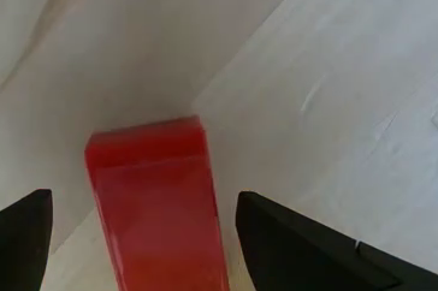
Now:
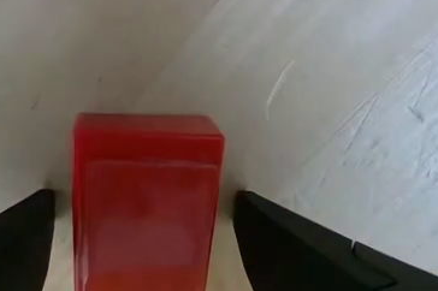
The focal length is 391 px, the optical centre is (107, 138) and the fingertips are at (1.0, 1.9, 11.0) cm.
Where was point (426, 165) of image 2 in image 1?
out of view
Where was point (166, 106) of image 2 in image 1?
[212, 110]
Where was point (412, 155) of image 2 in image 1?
[431, 161]
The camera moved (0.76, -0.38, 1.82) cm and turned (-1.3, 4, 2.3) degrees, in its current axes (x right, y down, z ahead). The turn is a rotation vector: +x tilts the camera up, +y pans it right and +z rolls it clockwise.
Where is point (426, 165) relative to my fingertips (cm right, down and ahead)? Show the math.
In image 1: out of view, so can't triangulate
Depth by eye ≈ 9.4 cm
Right of the camera ≈ 7.8 cm
Down from the camera ≈ 0.7 cm
From the fingertips = (right, down, depth) - fingertips = (7.8, 0.7, 9.4) - (1.0, 1.9, 11.0) = (6.8, -1.2, -1.6) cm
Between the fingers? no
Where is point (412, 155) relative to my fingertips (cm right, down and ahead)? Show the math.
In image 1: (431, 161)
Lens distortion: small
Without the rotation = (431, 161) rotated by (1.3, -4, -2.3) degrees = (388, 139)
Shift in x = 388 - 412 = -24 px
Pixels from centre = 388 - 107 = 281 px
Depth = (focal length * move right - pixels from centre * move ahead) / shift = (391 * 0.76 - 281 * 1.82) / (-24) = (297.16 - 511.42) / (-24) = -214.26 / (-24) = 8.9 cm
Right of the camera = (x - centre x) * depth / focal length = (412 - 107) * 8.9 / 391 = 6.9 cm
Down from the camera = (y - centre y) * depth / focal length = (155 - 138) * 8.9 / 391 = 0.4 cm
From the fingertips = (right, down, depth) - fingertips = (6.9, 0.4, 8.9) - (1.0, 1.9, 11.0) = (5.9, -1.5, -2.1) cm
Between the fingers? no
